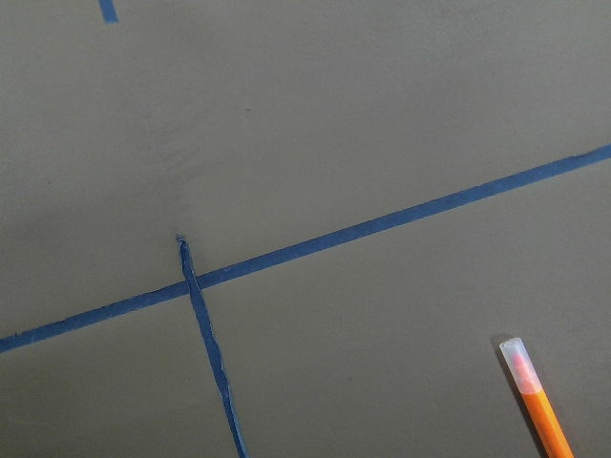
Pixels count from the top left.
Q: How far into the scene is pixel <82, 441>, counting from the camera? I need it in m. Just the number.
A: 0.32
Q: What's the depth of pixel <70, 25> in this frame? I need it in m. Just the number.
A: 0.34
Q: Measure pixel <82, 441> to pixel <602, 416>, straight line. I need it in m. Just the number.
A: 0.38
